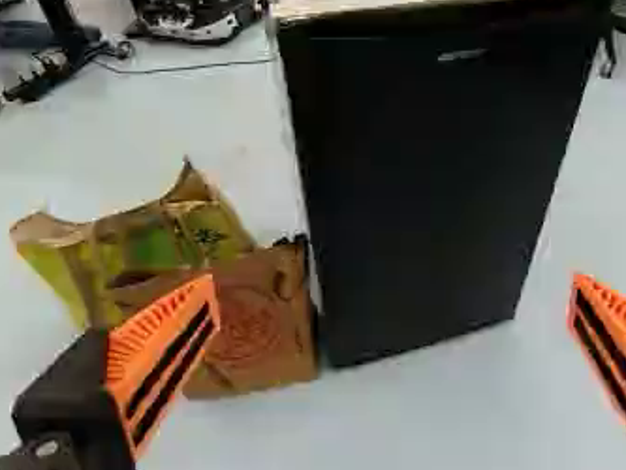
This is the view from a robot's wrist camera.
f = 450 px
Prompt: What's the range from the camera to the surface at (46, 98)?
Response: About 2124 mm.

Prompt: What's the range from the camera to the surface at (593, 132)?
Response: About 1514 mm.

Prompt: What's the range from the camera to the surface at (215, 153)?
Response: About 1691 mm.

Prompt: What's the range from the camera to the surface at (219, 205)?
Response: About 1086 mm.

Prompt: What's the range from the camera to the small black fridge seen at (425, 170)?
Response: About 662 mm.

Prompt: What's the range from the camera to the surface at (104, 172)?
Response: About 1698 mm.

